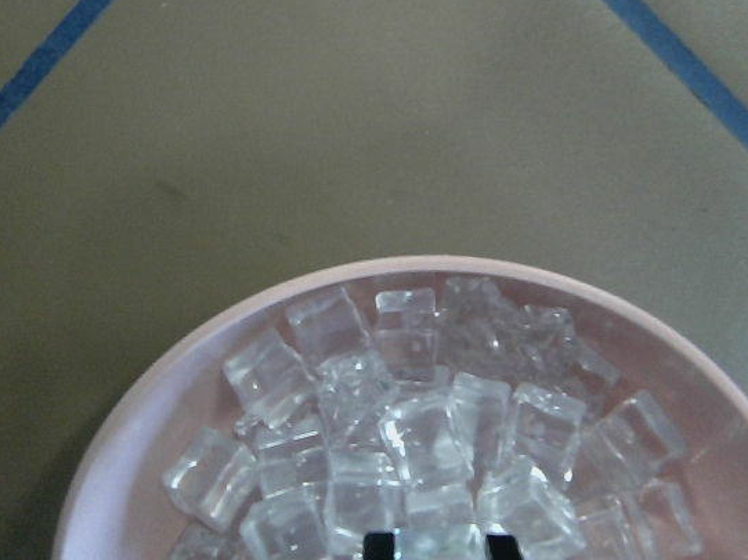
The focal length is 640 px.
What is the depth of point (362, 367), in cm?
20.6
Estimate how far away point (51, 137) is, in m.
0.253
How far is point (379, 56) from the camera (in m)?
0.246
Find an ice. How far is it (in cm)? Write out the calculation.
Location: (210, 480)
Opposite edges: (188, 512), (234, 440)
Span in pixels = sqrt((234 - 188)**2 + (512 - 440)**2) = 85 px
Real span ~ 2.8 cm
Distance from the camera = focal length * real span / span in pixels = 640 * 2.8 / 85 = 21.1 cm
